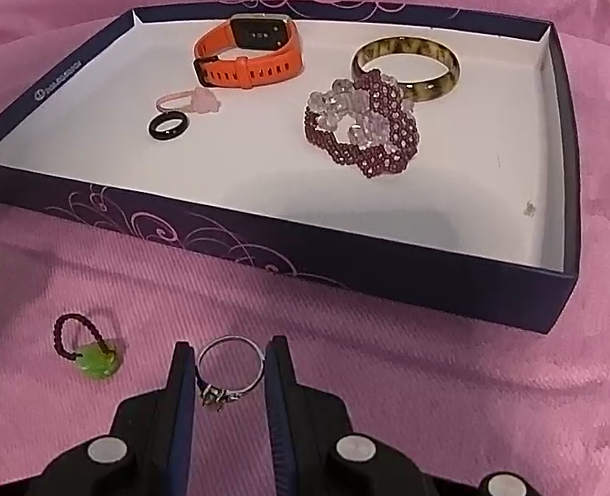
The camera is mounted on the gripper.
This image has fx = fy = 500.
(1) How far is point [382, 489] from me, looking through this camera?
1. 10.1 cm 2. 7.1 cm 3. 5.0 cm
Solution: 2
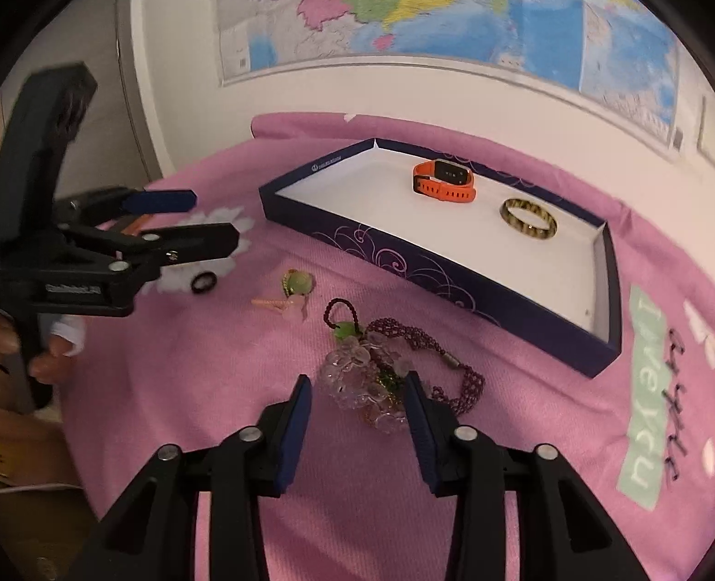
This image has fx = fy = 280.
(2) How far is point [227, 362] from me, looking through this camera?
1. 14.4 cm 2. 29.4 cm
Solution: 1
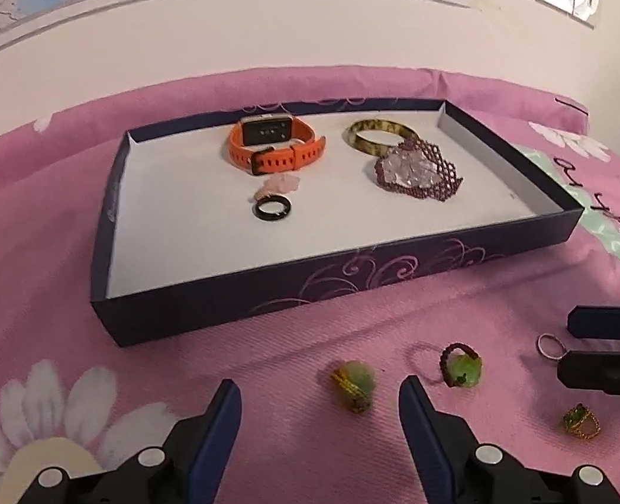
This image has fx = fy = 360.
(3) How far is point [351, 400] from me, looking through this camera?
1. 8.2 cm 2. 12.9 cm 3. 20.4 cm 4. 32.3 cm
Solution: 2
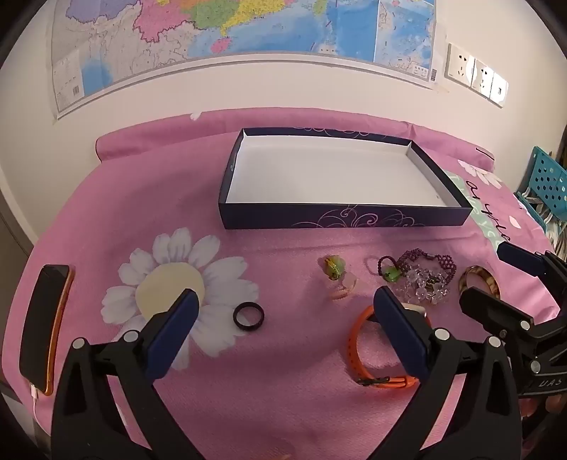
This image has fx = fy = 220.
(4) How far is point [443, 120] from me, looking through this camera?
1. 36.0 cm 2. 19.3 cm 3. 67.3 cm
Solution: 1
